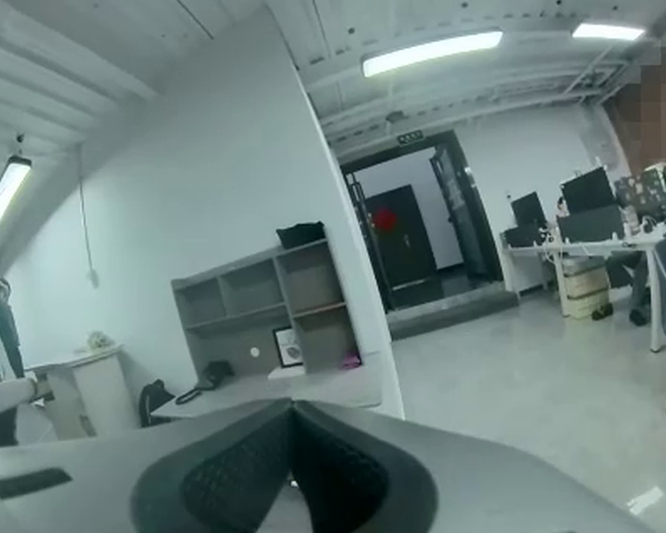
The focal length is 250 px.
<question>Of the spot at column 415, row 97 and the spot at column 325, row 57, which has the smaller depth? Answer in a sentence.</question>
<answer>That's the spot at column 325, row 57.</answer>
<question>What's the distance from my viewpoint to the spot at column 225, row 380? Tell me briefly.</question>
<answer>1.19 meters from the camera.</answer>
<question>I'm wondering how far the spot at column 507, row 218 is from the spot at column 405, row 278. Tell me briefly.</question>
<answer>Estimated: 1.81 meters.</answer>
<question>How much distance separates the camera from the spot at column 405, row 278? Tell me briefly.</question>
<answer>Around 4.18 meters.</answer>
<question>Can you tell if the spot at column 507, row 218 is closer to the camera than the spot at column 102, row 102? (Y/N)</question>
<answer>N</answer>
<question>What's the camera depth reading for the spot at column 430, row 345? Answer in a sentence.</question>
<answer>That's 2.83 meters.</answer>
